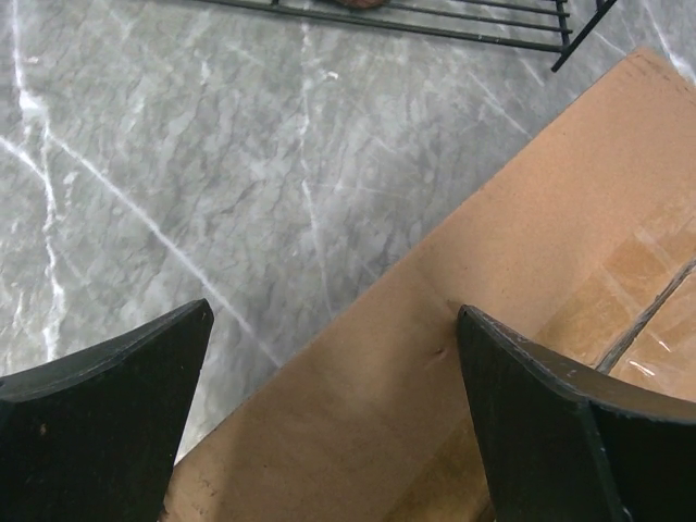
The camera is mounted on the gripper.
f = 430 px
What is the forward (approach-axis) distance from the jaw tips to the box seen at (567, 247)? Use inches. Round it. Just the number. 1
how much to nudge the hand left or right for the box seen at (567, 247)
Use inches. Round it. right: 4
